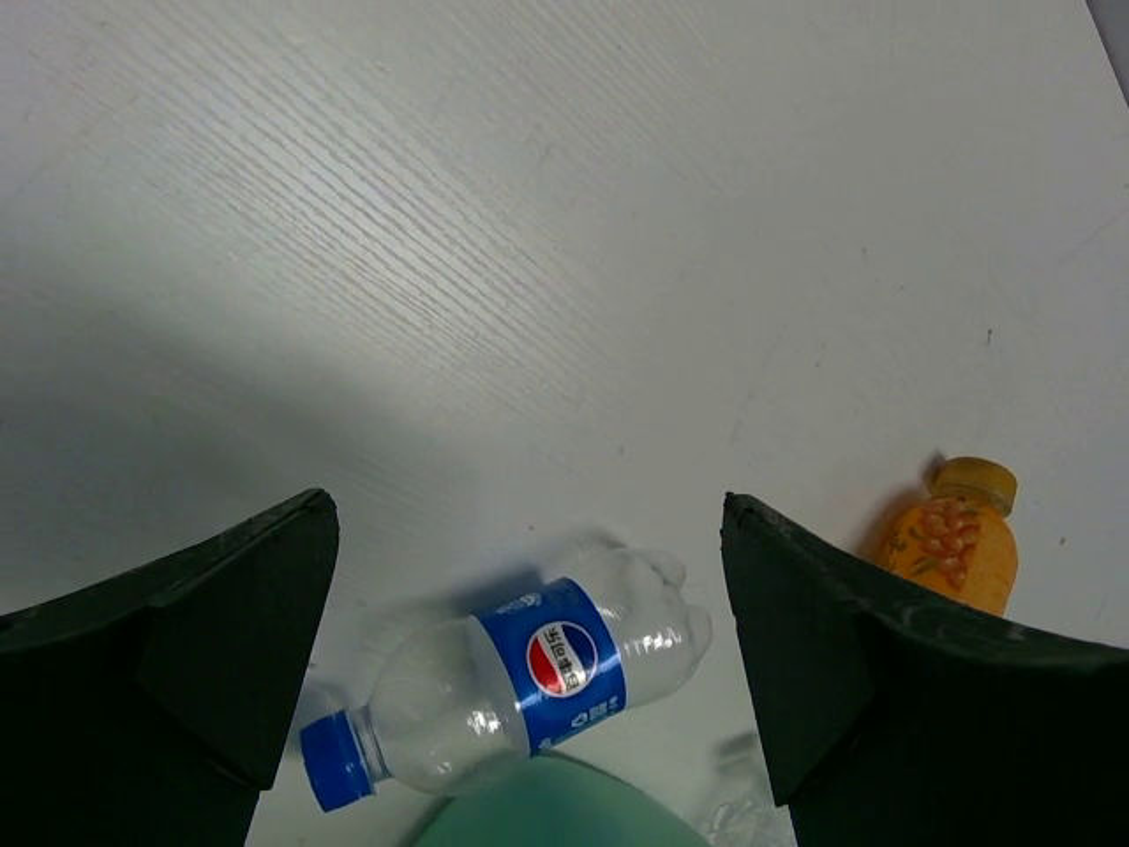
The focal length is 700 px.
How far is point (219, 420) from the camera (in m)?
0.228
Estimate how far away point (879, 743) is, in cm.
7.8
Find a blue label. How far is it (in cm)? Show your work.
Position in the image: (551, 636)
Edge pixels: (532, 592), (584, 727)
Size in pixels = √((584 - 532)² + (727 - 592)²) = 145 px
Real size ≈ 5.3 cm
Depth = focal length · real size / size in pixels = 700 · 5.3 / 145 = 25.6 cm
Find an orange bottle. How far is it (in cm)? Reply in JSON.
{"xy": [949, 546], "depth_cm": 36.0}
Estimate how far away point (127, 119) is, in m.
0.199
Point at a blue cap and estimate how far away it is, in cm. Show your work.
Position in the image: (330, 750)
Edge pixels: (317, 721), (349, 802)
Size in pixels = √((349 - 317)² + (802 - 721)²) = 87 px
Real size ≈ 2.9 cm
Depth = focal length · real size / size in pixels = 700 · 2.9 / 87 = 23.3 cm
